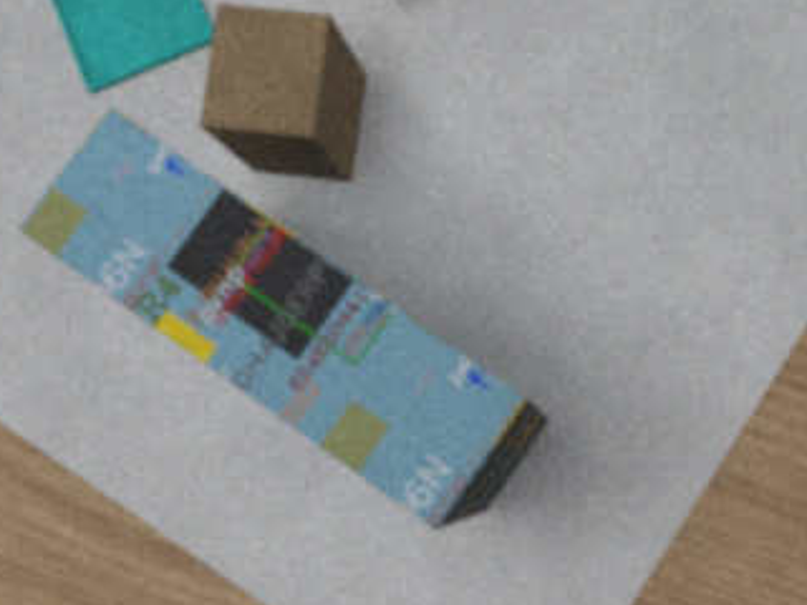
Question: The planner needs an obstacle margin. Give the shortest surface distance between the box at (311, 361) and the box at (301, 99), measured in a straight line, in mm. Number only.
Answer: 21

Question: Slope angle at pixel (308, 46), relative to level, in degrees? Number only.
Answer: 1

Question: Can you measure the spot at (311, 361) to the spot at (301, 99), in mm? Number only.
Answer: 191

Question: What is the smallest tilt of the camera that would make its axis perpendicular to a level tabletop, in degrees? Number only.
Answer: 9

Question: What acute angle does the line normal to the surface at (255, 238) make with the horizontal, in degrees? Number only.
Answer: 90

